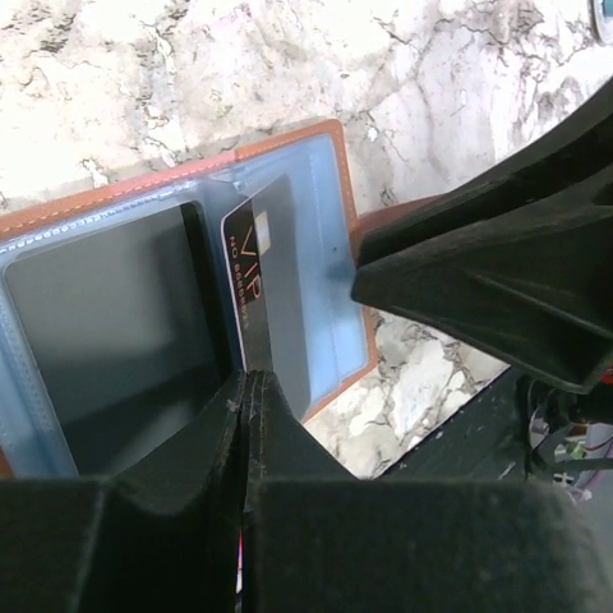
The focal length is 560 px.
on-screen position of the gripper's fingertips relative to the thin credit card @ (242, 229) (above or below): Below.
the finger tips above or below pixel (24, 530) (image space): Above.
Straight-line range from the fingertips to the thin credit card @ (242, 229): 0.046 metres.
